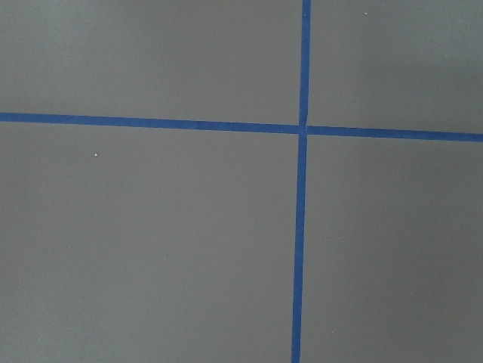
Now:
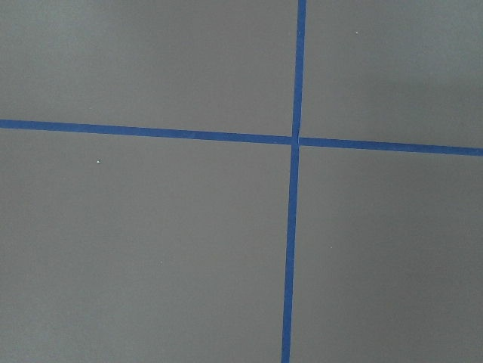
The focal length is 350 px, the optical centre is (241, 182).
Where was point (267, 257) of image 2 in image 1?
[275, 253]
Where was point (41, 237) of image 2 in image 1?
[37, 235]
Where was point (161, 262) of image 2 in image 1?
[164, 260]
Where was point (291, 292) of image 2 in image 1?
[301, 289]
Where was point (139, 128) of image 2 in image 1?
[137, 119]
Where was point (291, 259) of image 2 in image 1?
[300, 254]
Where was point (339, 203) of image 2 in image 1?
[350, 194]
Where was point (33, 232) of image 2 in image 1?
[29, 230]
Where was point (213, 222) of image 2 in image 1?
[218, 217]
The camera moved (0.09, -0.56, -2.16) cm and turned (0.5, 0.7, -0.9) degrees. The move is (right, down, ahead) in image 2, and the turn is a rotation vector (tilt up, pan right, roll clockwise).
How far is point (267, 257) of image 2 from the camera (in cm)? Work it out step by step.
In image 1: (275, 253)
Lens distortion: small
Without the rotation = (275, 253) rotated by (-0.5, -0.7, 0.9) degrees = (270, 257)
Disparity in x = 270 - 267 = 3 px, too small to triangulate
Depth by eye ≈ 42.0 cm
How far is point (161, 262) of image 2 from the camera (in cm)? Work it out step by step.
In image 1: (164, 260)
Lens distortion: small
Without the rotation = (164, 260) rotated by (-0.5, -0.7, 0.9) degrees = (158, 262)
Disparity in x = 158 - 161 = -3 px, too small to triangulate
Depth by eye ≈ 41.7 cm
